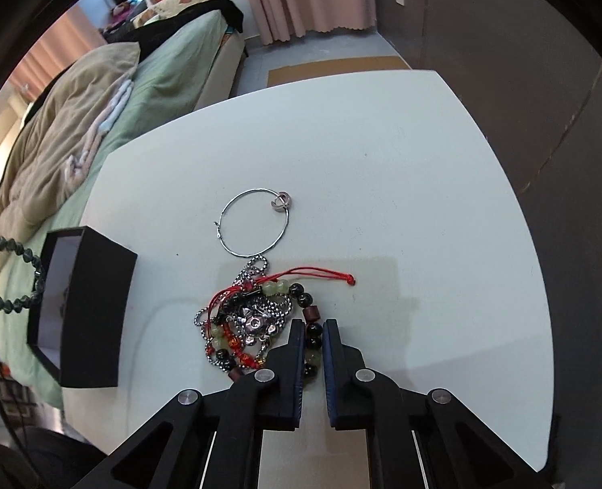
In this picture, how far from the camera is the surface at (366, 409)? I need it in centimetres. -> 6.3 cm, roughly.
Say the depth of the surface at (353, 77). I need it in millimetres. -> Its depth is about 208 mm.
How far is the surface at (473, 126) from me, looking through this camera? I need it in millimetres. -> It's about 155 mm away.
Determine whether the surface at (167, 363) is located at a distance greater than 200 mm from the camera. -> No
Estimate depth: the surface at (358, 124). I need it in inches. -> Somewhere near 7.0 in.
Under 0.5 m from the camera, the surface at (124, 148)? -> Yes
